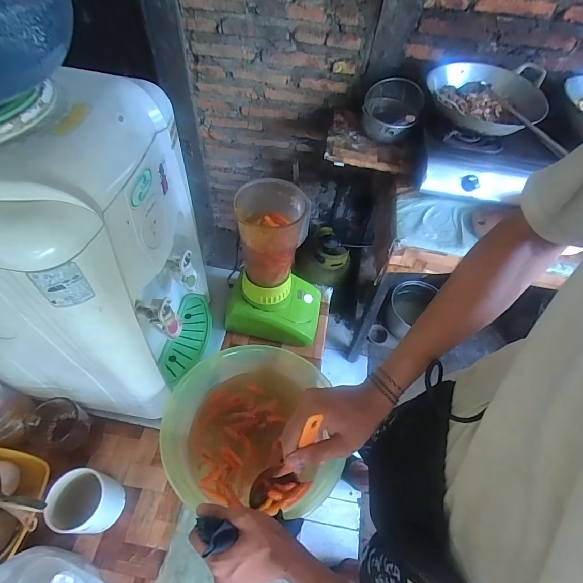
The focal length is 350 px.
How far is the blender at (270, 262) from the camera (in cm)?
69.6
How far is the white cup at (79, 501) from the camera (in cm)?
54.6
